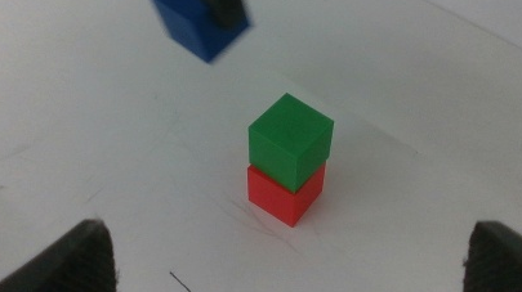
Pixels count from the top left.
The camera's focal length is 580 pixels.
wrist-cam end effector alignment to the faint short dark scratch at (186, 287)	left by 71 mm, down by 241 mm
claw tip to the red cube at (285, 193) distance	370 mm
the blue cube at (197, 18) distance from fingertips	297 mm
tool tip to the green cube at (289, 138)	338 mm
